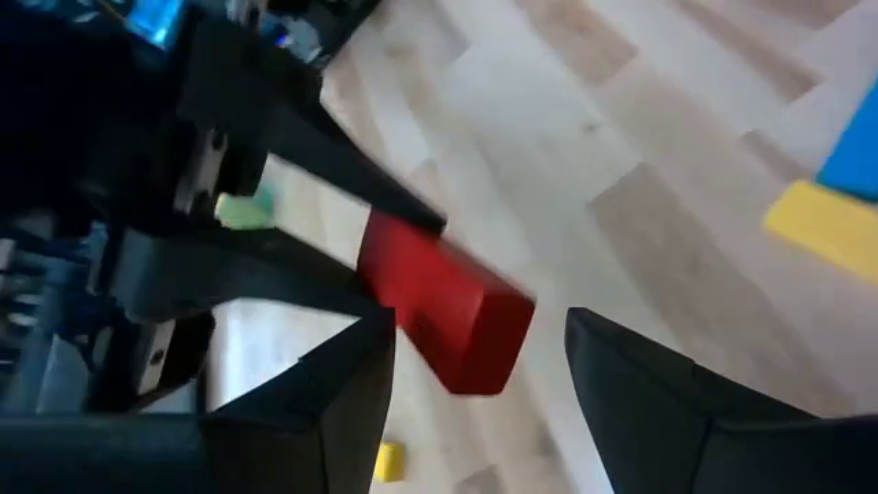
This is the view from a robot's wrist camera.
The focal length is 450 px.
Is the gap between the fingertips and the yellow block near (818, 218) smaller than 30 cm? Yes
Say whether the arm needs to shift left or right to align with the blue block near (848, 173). Right
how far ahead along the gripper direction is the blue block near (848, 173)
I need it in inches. 3.9 in
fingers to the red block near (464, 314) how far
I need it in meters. 0.020 m
